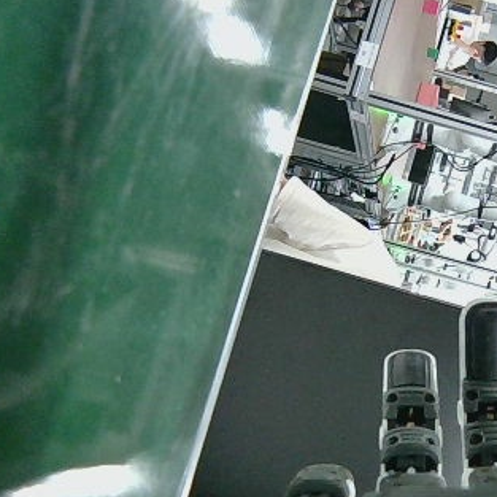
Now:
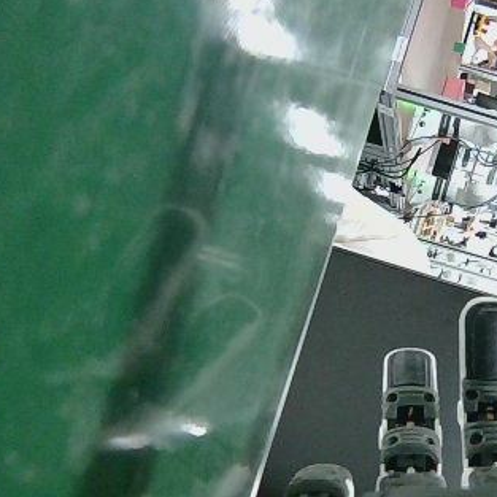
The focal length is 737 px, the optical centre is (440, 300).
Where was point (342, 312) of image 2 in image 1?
[299, 322]
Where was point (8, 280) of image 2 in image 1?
out of view
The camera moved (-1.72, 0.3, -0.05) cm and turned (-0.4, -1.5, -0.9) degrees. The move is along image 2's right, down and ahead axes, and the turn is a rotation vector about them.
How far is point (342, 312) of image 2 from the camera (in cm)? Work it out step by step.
Same point in image 1: (299, 322)
Lens distortion: small
Without the rotation = (299, 322) rotated by (0.4, 1.5, 0.9) degrees = (319, 315)
Disparity in x = 319 - 342 = -23 px
Pixels from centre = 319 - 440 = -121 px
Depth = (focal length * move right - pixels from centre * move ahead) / disparity = (737 * (-1.72) - (-121) * (-0.05)) / (-23) = (-1267.64 - 6.05) / (-23) = -1273.69 / (-23) = 55.4 cm
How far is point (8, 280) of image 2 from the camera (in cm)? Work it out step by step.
Same point in image 1: out of view, so can't triangulate
Depth by eye ~ 5.4 cm
